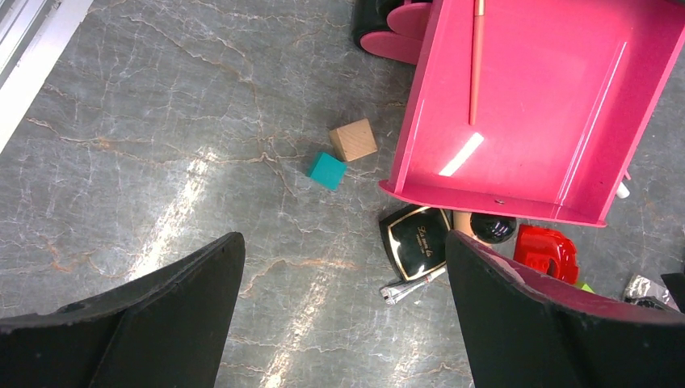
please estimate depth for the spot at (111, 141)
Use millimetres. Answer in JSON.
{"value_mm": 272}
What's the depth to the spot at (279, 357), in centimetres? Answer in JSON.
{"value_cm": 32.3}
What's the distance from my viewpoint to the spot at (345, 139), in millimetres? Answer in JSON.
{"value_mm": 296}
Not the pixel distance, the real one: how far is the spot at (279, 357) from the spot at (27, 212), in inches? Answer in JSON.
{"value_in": 9.2}
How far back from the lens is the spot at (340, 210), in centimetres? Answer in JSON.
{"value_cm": 33.0}
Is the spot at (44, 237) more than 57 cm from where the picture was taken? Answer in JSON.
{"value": false}
